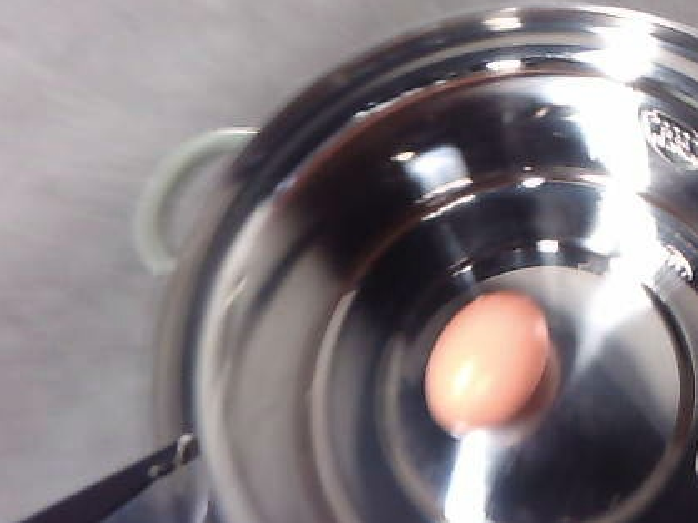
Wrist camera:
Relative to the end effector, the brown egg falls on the right.
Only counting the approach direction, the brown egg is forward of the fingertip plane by 14 centimetres.
